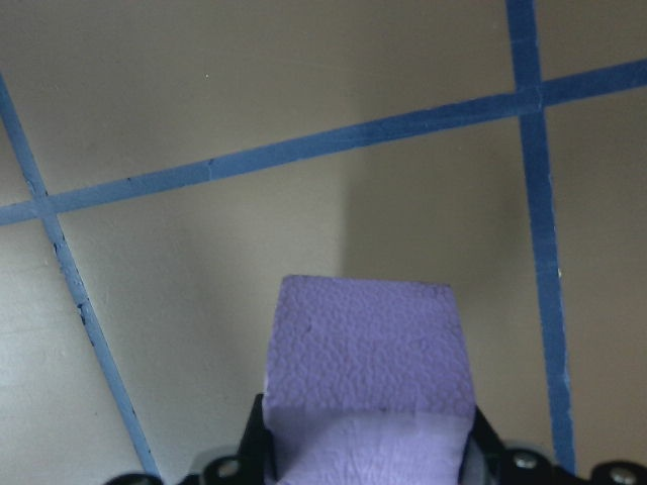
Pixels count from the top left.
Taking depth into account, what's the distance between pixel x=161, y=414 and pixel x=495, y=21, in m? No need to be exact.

0.27 meters

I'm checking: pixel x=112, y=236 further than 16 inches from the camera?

No

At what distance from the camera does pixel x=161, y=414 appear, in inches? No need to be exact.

11 inches

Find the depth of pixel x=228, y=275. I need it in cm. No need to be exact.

24 centimeters

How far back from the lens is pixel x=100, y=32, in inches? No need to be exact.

8 inches

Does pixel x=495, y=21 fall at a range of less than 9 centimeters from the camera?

No

